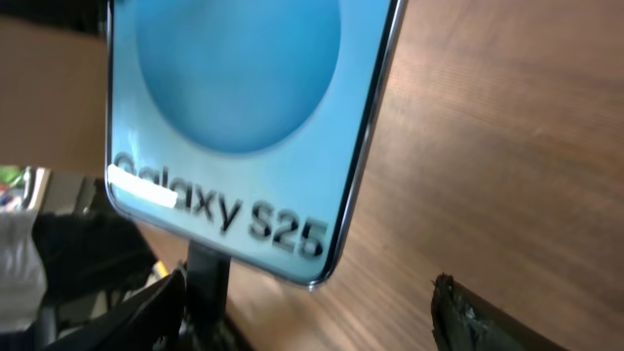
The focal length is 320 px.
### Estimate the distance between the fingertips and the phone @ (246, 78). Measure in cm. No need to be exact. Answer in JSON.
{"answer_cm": 6}

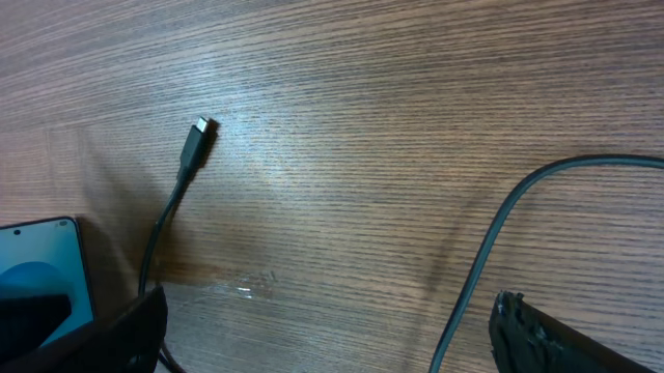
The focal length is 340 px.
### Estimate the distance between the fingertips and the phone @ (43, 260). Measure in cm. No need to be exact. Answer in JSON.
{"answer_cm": 22}

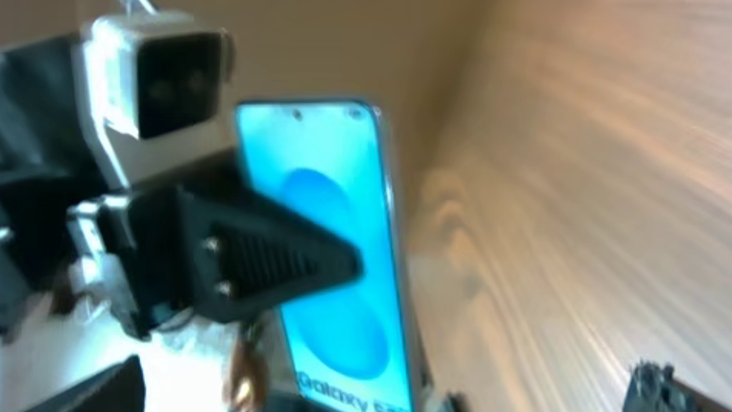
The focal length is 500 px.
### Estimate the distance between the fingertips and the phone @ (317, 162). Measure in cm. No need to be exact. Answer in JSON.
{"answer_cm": 9}

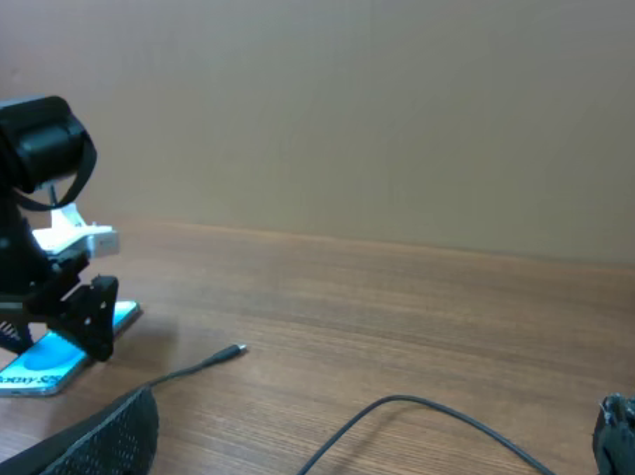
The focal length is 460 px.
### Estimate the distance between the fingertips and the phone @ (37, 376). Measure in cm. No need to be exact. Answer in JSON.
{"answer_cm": 43}

